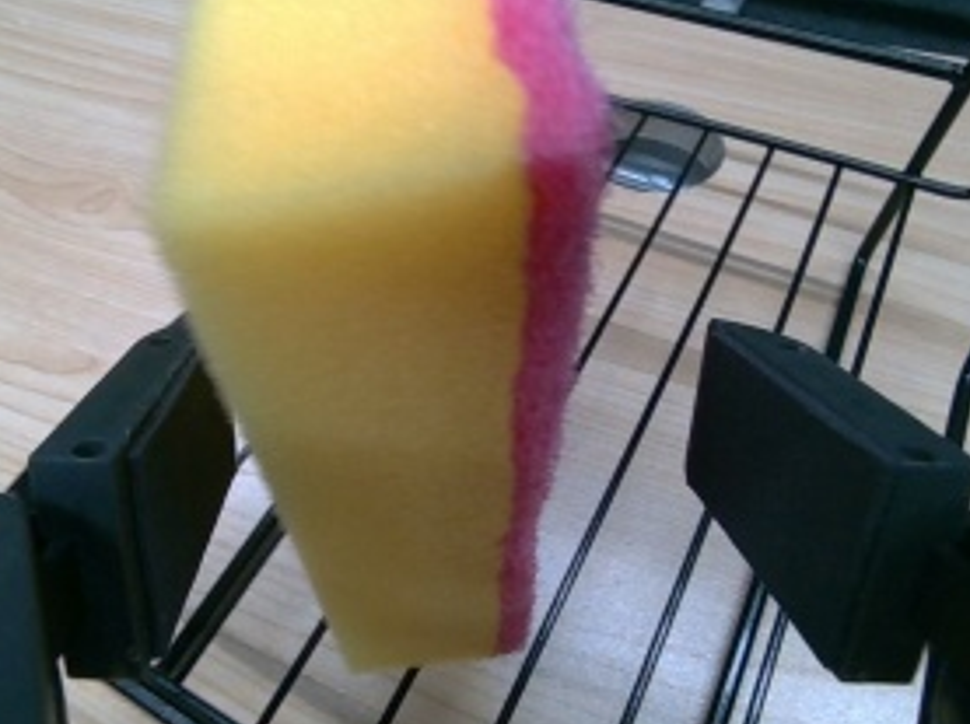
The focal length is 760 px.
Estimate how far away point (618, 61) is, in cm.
29.2
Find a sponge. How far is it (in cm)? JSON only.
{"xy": [379, 180], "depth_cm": 4.7}
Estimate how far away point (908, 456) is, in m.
0.070
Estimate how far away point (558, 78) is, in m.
0.049
